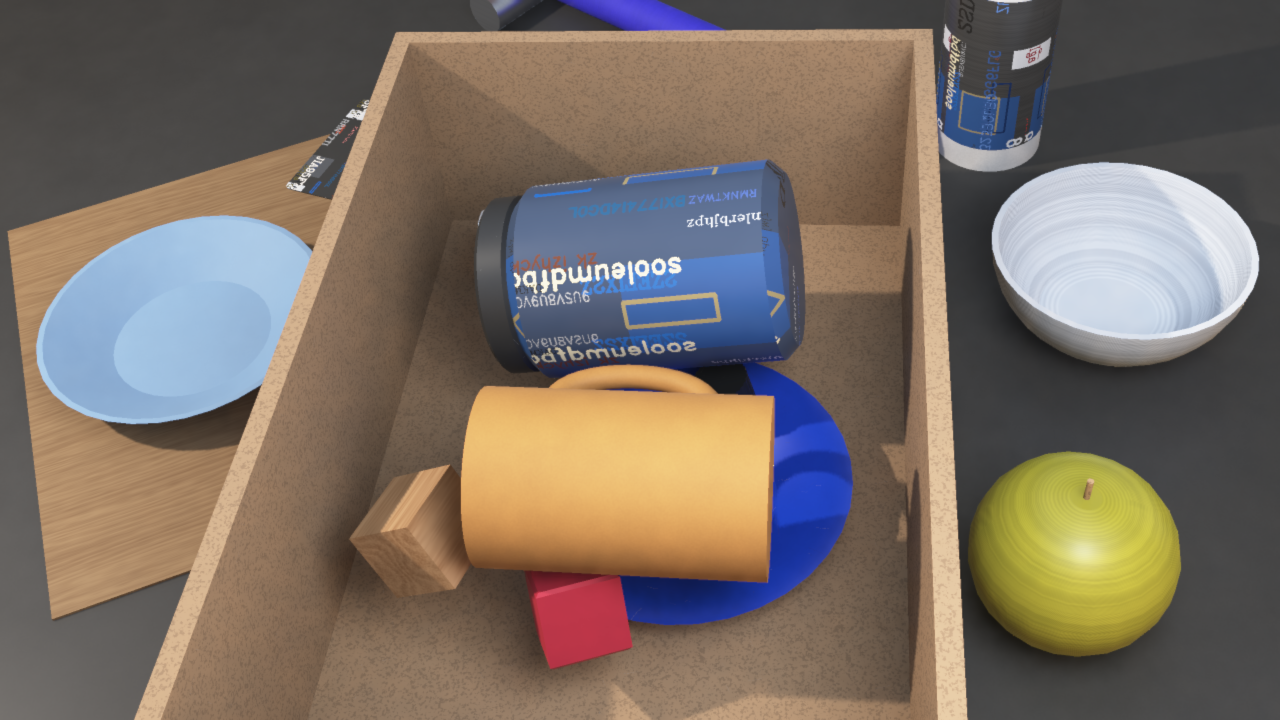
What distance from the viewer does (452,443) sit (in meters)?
0.660

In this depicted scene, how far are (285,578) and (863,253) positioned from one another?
1.123 ft

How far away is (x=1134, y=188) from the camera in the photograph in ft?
2.267

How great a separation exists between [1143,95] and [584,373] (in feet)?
1.347

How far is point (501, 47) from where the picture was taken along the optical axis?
677 mm

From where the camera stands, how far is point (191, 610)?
469 millimetres

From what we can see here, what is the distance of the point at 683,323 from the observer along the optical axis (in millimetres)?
584

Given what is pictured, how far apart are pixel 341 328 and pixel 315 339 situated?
0.031 meters

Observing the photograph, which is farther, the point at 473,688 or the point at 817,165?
the point at 817,165

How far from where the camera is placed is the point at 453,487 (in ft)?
1.790

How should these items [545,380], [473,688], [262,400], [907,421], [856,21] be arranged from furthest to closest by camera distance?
[856,21]
[545,380]
[907,421]
[473,688]
[262,400]

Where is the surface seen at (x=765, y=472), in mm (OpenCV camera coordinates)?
(44, 40, 490)

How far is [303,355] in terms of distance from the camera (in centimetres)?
55.4

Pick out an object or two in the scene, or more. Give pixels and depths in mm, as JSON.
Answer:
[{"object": "cube", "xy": [578, 615], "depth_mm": 531}, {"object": "block", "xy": [416, 533], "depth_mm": 525}]

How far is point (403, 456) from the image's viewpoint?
657 millimetres

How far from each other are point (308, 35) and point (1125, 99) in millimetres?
510

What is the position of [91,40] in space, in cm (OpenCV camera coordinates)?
(-36.4, -21.2, 92.4)

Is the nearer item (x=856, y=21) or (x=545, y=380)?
(x=545, y=380)
